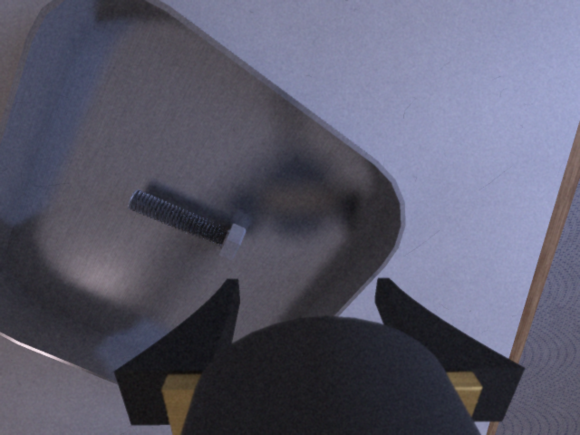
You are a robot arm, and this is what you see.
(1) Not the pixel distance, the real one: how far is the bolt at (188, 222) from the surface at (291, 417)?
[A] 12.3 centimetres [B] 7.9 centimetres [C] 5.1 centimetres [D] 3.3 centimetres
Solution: [A] 12.3 centimetres
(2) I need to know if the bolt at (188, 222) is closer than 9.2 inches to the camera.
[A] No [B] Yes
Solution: [B] Yes
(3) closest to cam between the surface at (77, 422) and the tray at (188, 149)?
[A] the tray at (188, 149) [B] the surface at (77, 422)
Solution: [A] the tray at (188, 149)
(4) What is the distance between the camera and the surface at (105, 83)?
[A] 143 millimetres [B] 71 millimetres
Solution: [A] 143 millimetres
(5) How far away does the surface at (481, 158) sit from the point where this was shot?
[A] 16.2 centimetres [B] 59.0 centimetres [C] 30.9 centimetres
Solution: [A] 16.2 centimetres
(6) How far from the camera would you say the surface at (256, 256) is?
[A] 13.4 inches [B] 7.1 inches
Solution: [B] 7.1 inches
